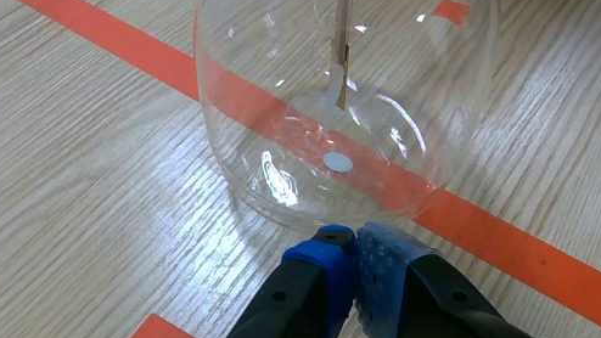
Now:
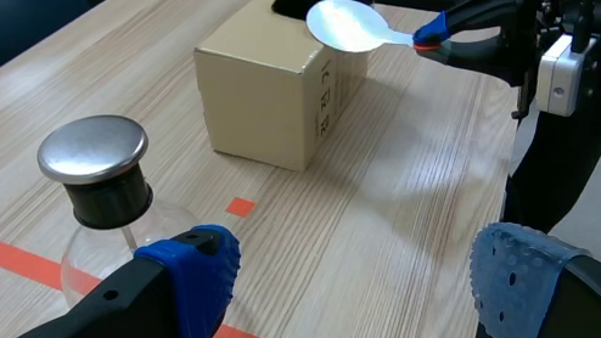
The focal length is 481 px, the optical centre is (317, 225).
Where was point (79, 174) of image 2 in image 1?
out of view
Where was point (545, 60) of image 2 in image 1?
out of view
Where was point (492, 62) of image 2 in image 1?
out of view
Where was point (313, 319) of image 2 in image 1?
[598, 208]
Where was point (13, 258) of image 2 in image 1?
[99, 26]
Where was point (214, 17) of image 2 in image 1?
out of view
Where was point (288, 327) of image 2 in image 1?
[554, 213]
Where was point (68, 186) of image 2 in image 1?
out of view
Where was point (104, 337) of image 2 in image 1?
on the gripper
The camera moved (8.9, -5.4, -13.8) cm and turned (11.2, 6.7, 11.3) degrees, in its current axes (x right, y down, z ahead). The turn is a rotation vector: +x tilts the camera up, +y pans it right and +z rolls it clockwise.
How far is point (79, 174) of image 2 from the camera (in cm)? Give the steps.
Same point in image 1: out of view, so can't triangulate
Depth by eye ~ 20.8 cm
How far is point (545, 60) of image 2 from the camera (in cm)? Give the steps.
Same point in image 1: out of view, so can't triangulate
Depth by eye ~ 30.6 cm
